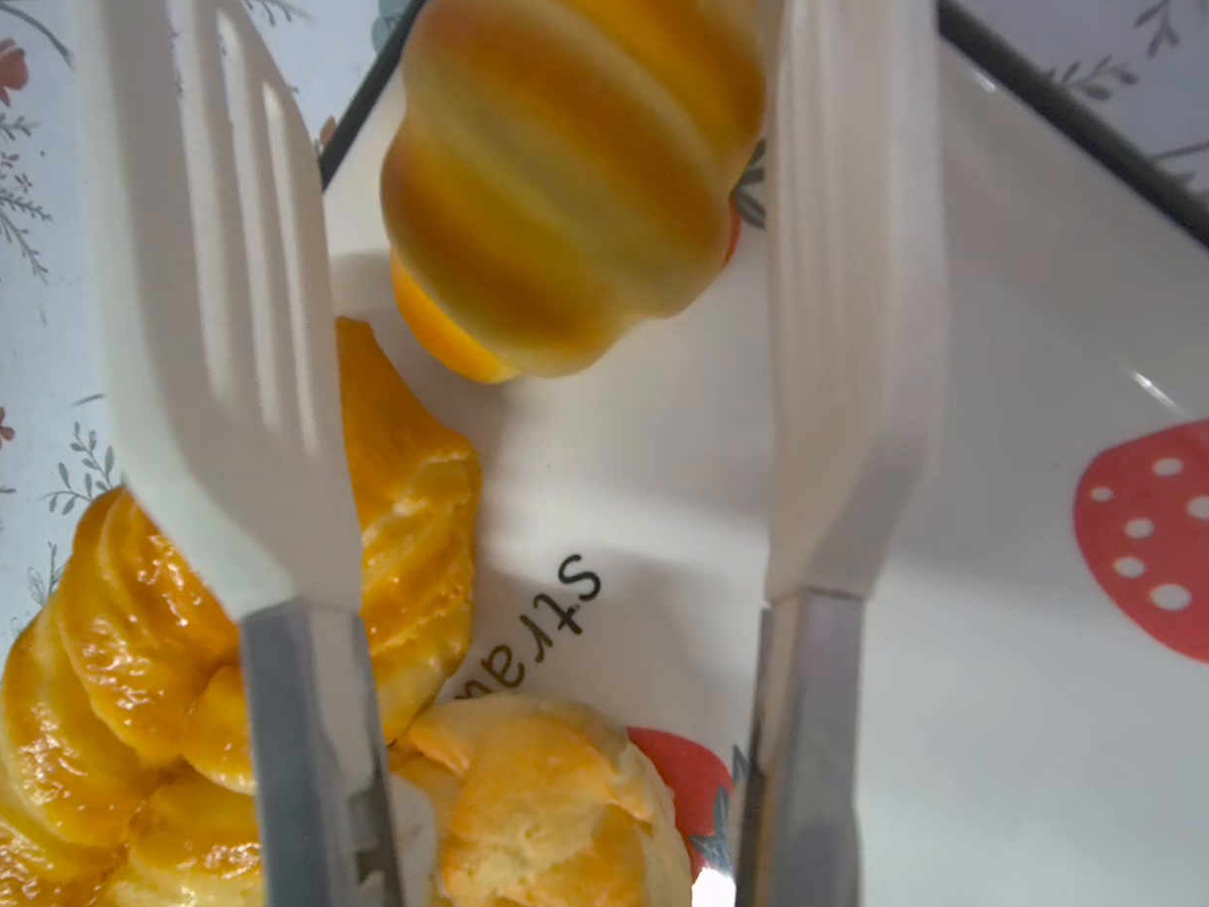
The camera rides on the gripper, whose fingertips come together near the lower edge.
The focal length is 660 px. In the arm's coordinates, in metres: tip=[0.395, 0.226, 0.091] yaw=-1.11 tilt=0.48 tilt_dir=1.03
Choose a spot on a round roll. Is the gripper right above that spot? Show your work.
Round roll: at (554, 887)
Spot straight below the gripper: (612, 776)
Error right in the image ≈ -0.010 m
Error up in the image ≈ -0.021 m
Image right, in the arm's axes = (cos(yaw), sin(yaw)) = (cos(-1.11), sin(-1.11)) = (0.445, -0.896)
Image up, in the arm's axes = (-sin(yaw), cos(yaw)) = (0.896, 0.445)
Move = error right · image right + error up · image up = -0.010 · (0.445, -0.896) + (-0.021) · (0.896, 0.445) = (-0.023, 0.000) m
Goal = tip + move = (0.395, 0.226) + (-0.023, 0.000) = (0.372, 0.226) m
Distance to move = √((-0.023)² + 0.000²) = 0.023 m
Lined up (within 0.02 m)? 0.023 ≥ 0.02, so no
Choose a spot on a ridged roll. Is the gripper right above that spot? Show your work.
Ridged roll: at (569, 161)
Spot straight below the gripper: (612, 776)
Error right in the image ≈ -0.004 m
Error up in the image ≈ 0.102 m
Image right, in the arm's axes = (cos(yaw), sin(yaw)) = (cos(-1.11), sin(-1.11)) = (0.445, -0.896)
Image up, in the arm's axes = (-sin(yaw), cos(yaw)) = (0.896, 0.445)
Move = error right · image right + error up · image up = -0.004 · (0.445, -0.896) + 0.102 · (0.896, 0.445) = (0.090, 0.049) m
Goal = tip + move = (0.395, 0.226) + (0.090, 0.049) = (0.485, 0.275) m
Distance to move = √(0.090² + 0.049²) = 0.102 m
Lined up (within 0.02 m)? 0.102 ≥ 0.02, so no
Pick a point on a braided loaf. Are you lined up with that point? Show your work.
Braided loaf: at (113, 754)
Spot straight below the gripper: (612, 776)
Error right in the image ≈ -0.127 m
Error up in the image ≈ -0.012 m, ignoring height (the point only appears above the landing spot because of the viewpoint)
Image right, in the arm's axes = (cos(yaw), sin(yaw)) = (cos(-1.11), sin(-1.11)) = (0.445, -0.896)
Image up, in the arm's axes = (-sin(yaw), cos(yaw)) = (0.896, 0.445)
Move = error right · image right + error up · image up = -0.127 · (0.445, -0.896) + (-0.012) · (0.896, 0.445) = (-0.067, 0.108) m
Goal = tip + move = (0.395, 0.226) + (-0.067, 0.108) = (0.328, 0.334) m
Distance to move = √((-0.067)² + 0.108²) = 0.127 m
Lined up (within 0.02 m)? 0.127 ≥ 0.02, so no
